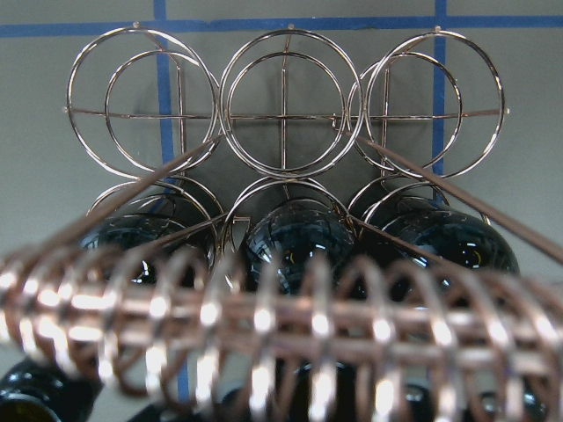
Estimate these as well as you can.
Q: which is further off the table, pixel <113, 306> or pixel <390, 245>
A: The one that's higher is pixel <113, 306>.
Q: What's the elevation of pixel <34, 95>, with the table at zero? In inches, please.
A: Pixel <34, 95> is 0.0 inches above the table.
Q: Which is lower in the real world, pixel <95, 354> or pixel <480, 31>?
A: Of pixel <95, 354> and pixel <480, 31>, pixel <480, 31> is lower.
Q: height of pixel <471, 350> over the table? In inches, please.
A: Measured up from the table, pixel <471, 350> is at 10.2 inches.
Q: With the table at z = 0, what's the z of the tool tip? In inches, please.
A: The tool tip's height over the table is 8.4 inches.
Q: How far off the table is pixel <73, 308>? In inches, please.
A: Relative to the table, the height of pixel <73, 308> is 9.5 inches.
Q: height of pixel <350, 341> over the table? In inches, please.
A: Relative to the table, the height of pixel <350, 341> is 10.0 inches.
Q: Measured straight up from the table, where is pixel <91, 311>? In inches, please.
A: Pixel <91, 311> is 9.5 inches above the table.
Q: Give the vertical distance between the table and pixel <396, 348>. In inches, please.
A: Pixel <396, 348> is 10.1 inches above the table.
